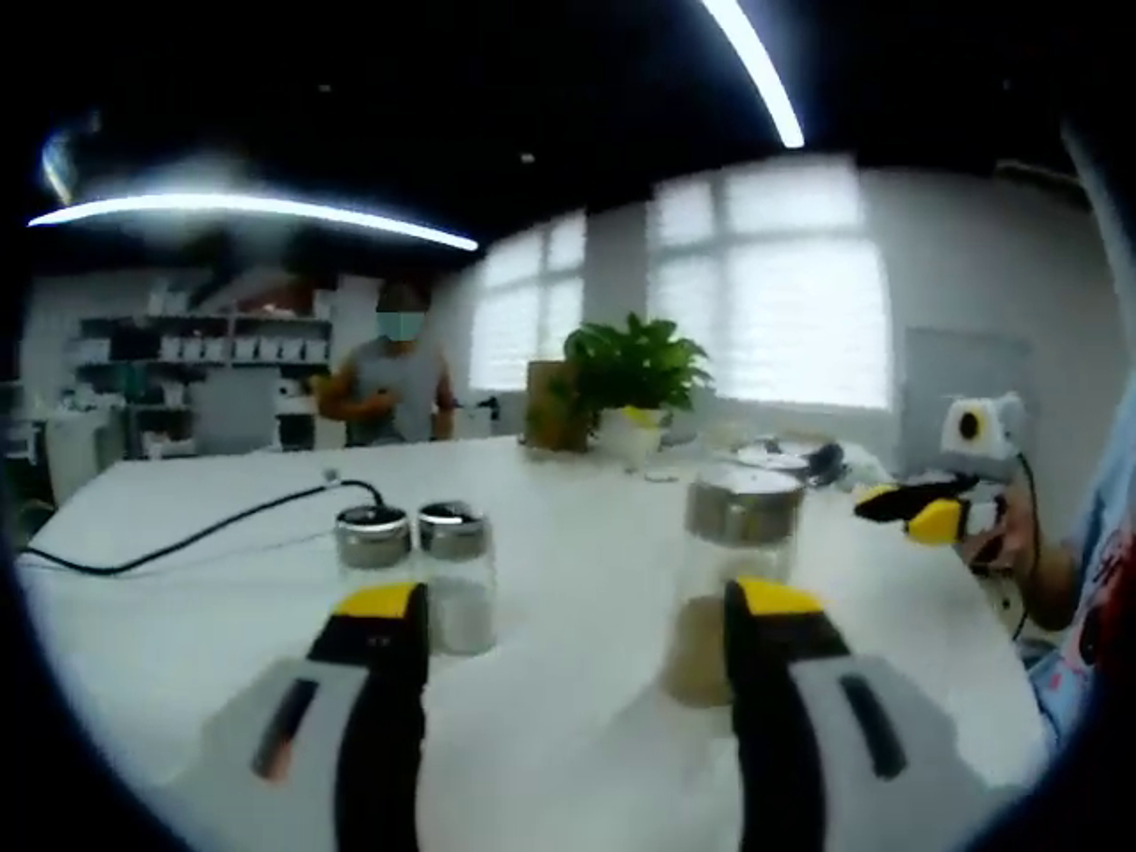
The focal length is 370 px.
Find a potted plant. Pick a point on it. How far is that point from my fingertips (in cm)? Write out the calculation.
Where the fingertips would meet: at (571, 563), depth ~ 12.4 cm
Potted plant: at (636, 373), depth ~ 87.1 cm
Forward = object depth - fingertip depth = 87.1 - 12.4 = 74.7 cm
Right of the fingertips ~ 14.0 cm
Down from the fingertips ~ -16.4 cm
Distance = sqrt(forward**2 + right**2 + down**2) = sqrt(74.7**2 + 14.0**2 + (-16.4)**2) = 77.7 cm
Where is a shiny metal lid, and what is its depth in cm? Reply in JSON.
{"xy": [739, 506], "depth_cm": 13.9}
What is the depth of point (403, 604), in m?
0.09
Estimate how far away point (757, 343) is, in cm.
216.0
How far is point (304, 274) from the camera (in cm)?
365.7
